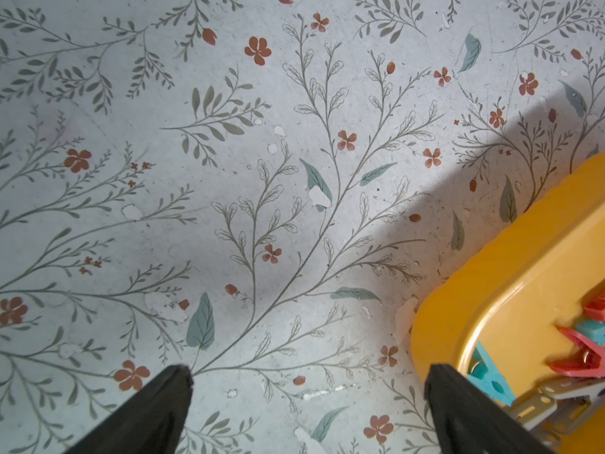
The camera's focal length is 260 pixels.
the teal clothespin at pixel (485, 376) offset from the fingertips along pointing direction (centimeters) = 4.9
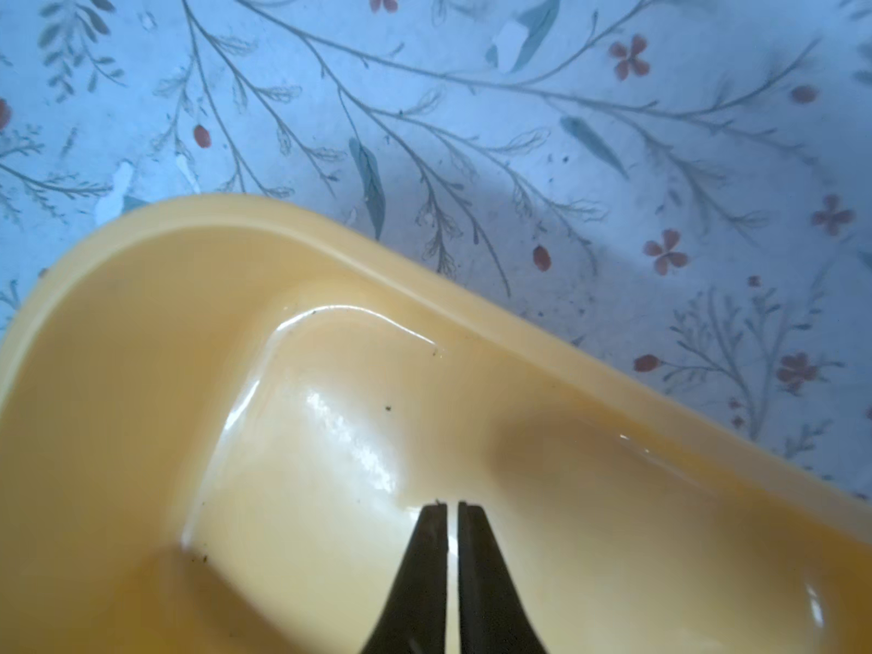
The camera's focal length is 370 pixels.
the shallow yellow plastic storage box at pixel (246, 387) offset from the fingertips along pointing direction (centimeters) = 4.5
